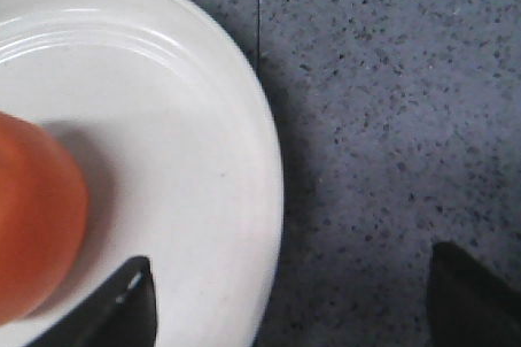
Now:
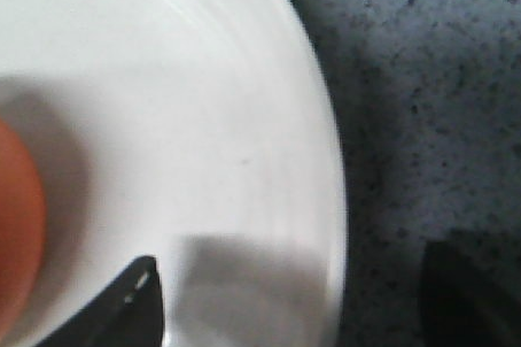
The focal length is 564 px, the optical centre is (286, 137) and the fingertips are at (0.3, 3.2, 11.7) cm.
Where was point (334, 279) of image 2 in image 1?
[275, 241]
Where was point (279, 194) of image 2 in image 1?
[244, 195]
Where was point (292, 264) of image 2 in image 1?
[252, 239]
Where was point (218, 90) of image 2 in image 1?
[206, 128]
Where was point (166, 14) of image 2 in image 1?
[173, 79]
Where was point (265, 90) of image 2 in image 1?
[237, 128]
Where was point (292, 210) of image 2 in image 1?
[251, 206]
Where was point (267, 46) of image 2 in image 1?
[239, 97]
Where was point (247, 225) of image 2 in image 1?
[223, 217]
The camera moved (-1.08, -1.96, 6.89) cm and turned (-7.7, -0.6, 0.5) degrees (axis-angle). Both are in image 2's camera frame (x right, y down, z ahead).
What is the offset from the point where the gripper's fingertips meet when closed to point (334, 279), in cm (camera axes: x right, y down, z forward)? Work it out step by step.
Match in image 1: (275, 241)
Lens distortion: small
With the camera's turn undone = (275, 241) rotated by (7.7, 0.6, -0.5) degrees = (282, 164)
Parallax in y = 164 - 279 = -115 px
Pixels from centre = 164 - 137 = 27 px
Depth = (focal length × move down - pixels from centre × move ahead) / parallax = (564 × (-1.96) - 27 × 6.89) / (-115) = (-1105.44 - 186.03) / (-115) = -1291.47 / (-115) = 11.2 cm
Right of the camera = (x - centre x) × depth / focal length = (334 - 286) × 11.2 / 564 = 1.0 cm
Down from the camera = (y - centre y) × depth / focal length = (279 - 137) × 11.2 / 564 = 2.8 cm
From the fingertips = (right, down, depth) - fingertips = (1.0, 2.8, 11.2) - (0.3, 3.2, 11.7) = (0.7, -0.4, -0.5) cm
Between the fingers? yes
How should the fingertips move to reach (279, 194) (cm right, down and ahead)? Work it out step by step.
Match in image 1: (244, 195)
Lens distortion: small
With the camera's turn undone = (244, 195) rotated by (7.7, 0.6, -0.5) degrees = (250, 119)
Parallax in y = 119 - 194 = -75 px
Pixels from centre = 119 - 137 = -18 px
Depth = (focal length × move down - pixels from centre × move ahead) / parallax = (564 × (-1.96) - (-18) × 6.89) / (-75) = (-1105.44 - (-124.02)) / (-75) = -981.42 / (-75) = 13.1 cm
Right of the camera = (x - centre x) × depth / focal length = (279 - 286) × 13.1 / 564 = -0.2 cm
Down from the camera = (y - centre y) × depth / focal length = (194 - 137) × 13.1 / 564 = 1.3 cm
From the fingertips = (right, down, depth) - fingertips = (-0.2, 1.3, 13.1) - (0.3, 3.2, 11.7) = (-0.5, -1.9, 1.4) cm
Between the fingers? no
